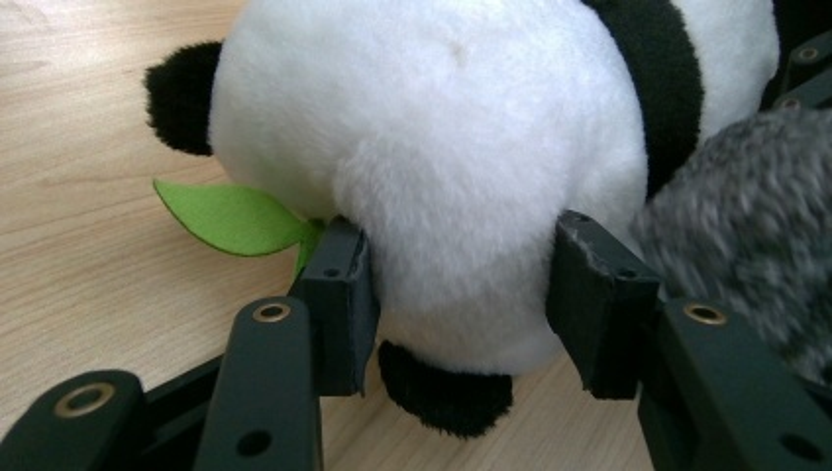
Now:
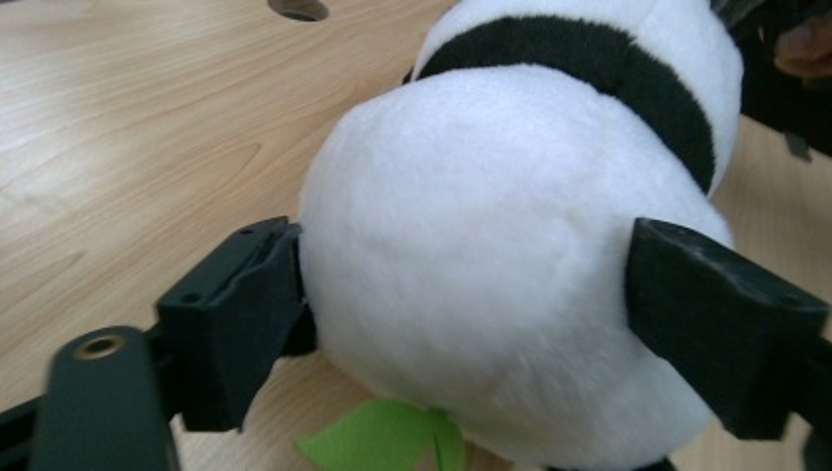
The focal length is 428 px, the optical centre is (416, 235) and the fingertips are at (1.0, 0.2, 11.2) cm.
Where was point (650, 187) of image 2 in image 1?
[567, 77]
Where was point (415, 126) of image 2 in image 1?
out of view
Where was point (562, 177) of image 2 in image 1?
[467, 15]
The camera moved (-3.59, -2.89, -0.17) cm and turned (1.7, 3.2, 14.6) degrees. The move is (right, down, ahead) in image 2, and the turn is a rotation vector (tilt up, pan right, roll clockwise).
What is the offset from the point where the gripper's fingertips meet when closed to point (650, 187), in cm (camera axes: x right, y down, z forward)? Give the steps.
Same point in image 1: (567, 77)
Lens distortion: small
Without the rotation = (567, 77) rotated by (-1.7, -3.2, -14.6) degrees = (498, 64)
Shift in x = 498 − 650 = -152 px
Pixels from centre = 498 − 416 = 82 px
Depth = (focal length × move right − pixels from centre × move ahead) / shift = (428 × (-3.59) − 82 × (-0.17)) / (-152) = (-1536.52 − (-13.94)) / (-152) = -1522.58 / (-152) = 10.0 cm
Right of the camera = (x − centre x) × depth / focal length = (650 − 416) × 10.0 / 428 = 5.5 cm
Down from the camera = (y − centre y) × depth / focal length = (187 − 235) × 10.0 / 428 = -1.1 cm
From the fingertips = (right, down, depth) − fingertips = (5.5, -1.1, 10.0) − (1.0, 0.2, 11.2) = (4.5, -1.3, -1.2) cm
Between the fingers? maybe
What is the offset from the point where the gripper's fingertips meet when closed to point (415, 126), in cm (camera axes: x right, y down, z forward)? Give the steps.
Same point in image 1: out of view, so can't triangulate
Depth ≈ 9.6 cm
Right of the camera = (x − centre x) × depth / focal length = (415 − 416) × 9.6 / 428 = 0.0 cm
Down from the camera = (y − centre y) × depth / focal length = (126 − 235) × 9.6 / 428 = -2.4 cm
From the fingertips = (right, down, depth) − fingertips = (0.0, -2.4, 9.6) − (1.0, 0.2, 11.2) = (-1.0, -2.6, -1.6) cm
Between the fingers? no
